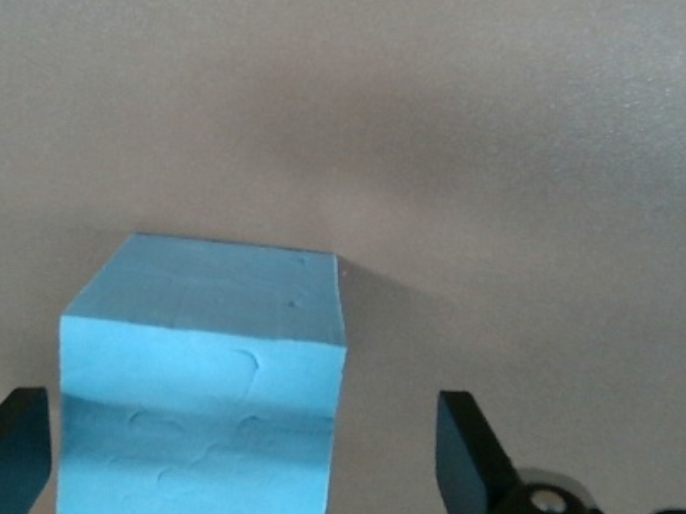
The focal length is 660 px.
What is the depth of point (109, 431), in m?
0.144
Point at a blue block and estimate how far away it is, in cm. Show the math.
Position in the image: (204, 348)
Edges: (61, 386), (332, 416)
Size in pixels = sqrt((332 - 61)**2 + (416 - 386)**2) = 273 px
Real size ~ 5.9 cm
Depth = focal length * real size / size in pixels = 660 * 5.9 / 273 = 14.3 cm
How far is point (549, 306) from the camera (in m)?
0.198
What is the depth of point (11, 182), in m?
0.194
